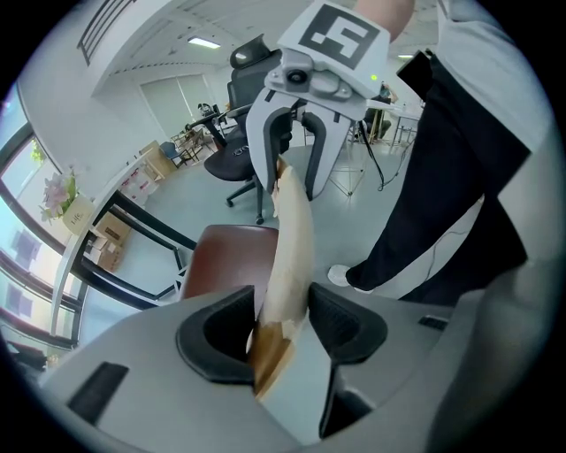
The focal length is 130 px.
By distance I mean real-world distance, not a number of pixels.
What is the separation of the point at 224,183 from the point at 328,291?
1665 mm

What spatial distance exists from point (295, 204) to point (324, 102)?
0.360 ft

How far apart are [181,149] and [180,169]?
746mm

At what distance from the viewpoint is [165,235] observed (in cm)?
60.1

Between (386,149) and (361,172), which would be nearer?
(361,172)

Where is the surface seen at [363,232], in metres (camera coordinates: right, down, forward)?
(0.561, 0.058, 0.810)

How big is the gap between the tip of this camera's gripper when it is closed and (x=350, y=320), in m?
0.07

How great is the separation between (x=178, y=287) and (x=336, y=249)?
1.13 meters

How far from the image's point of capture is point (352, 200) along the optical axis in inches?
38.53

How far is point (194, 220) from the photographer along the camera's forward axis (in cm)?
122.4

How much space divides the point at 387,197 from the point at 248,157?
3.692ft

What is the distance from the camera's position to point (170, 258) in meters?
0.97

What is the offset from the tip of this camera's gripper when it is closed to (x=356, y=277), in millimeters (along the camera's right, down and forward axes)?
(348, 198, 437)

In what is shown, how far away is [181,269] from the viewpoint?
2.949 feet

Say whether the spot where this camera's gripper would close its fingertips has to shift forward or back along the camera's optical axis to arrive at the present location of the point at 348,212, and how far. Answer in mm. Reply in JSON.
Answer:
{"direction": "forward", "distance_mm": 810}

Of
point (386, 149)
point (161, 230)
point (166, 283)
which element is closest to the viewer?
point (161, 230)

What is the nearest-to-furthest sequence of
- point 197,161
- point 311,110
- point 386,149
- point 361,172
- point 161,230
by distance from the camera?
point 311,110
point 161,230
point 361,172
point 386,149
point 197,161

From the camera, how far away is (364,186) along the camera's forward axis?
1041 mm

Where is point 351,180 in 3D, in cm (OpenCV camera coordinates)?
(65.7, -40.4, 111.6)

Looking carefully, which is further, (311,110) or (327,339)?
(311,110)

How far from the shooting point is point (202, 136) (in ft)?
8.92

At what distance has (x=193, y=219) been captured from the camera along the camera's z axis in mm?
1236

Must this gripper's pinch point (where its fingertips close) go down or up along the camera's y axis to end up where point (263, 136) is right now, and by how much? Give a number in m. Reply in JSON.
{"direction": "up", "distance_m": 0.142}

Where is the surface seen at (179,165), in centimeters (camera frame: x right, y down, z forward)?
(-265.0, -153.4, 282.0)

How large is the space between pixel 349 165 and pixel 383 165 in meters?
0.40

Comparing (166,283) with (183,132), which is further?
(183,132)

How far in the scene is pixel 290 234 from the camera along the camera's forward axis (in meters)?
0.10
